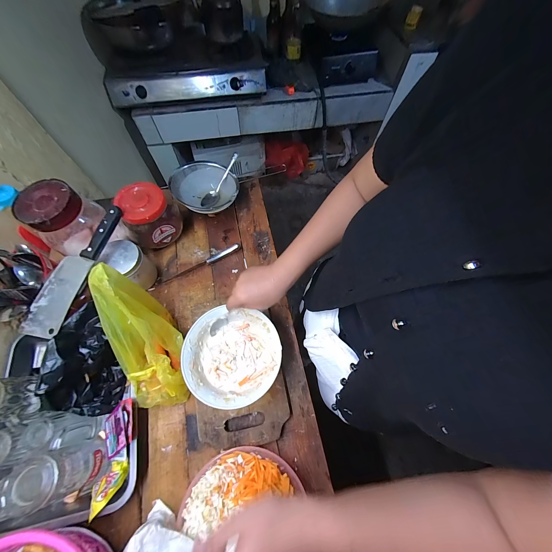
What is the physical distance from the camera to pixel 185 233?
0.642 m

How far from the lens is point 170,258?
2.021 ft

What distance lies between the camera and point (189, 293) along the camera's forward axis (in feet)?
1.909

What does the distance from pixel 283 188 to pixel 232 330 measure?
1.362 m

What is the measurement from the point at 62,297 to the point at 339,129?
1.619 metres

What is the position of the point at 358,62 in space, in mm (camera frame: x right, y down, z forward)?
(398, -1032, 1151)

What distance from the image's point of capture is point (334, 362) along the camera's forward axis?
14.71 inches

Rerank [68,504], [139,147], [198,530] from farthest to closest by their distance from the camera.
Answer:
[139,147] → [68,504] → [198,530]

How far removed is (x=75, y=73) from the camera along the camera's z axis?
0.893 m

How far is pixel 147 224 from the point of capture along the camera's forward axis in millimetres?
528

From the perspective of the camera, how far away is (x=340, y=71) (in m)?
1.158

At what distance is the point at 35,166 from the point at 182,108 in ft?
2.336

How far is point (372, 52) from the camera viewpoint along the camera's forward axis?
1.140 metres

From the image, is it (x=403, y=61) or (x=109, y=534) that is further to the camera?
(x=403, y=61)

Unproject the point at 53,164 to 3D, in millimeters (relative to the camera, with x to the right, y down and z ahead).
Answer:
(-624, -312, 668)

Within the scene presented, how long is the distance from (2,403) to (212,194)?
1.860 ft

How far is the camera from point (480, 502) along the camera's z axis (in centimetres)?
22.7

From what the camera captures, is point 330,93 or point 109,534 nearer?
point 109,534

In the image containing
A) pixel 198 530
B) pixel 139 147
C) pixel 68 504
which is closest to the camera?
pixel 198 530

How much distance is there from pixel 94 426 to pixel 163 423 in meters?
0.123

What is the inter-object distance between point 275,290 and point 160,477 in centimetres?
41.3

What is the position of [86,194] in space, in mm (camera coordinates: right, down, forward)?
(-620, -267, 780)

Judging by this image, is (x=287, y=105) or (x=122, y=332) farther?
(x=287, y=105)
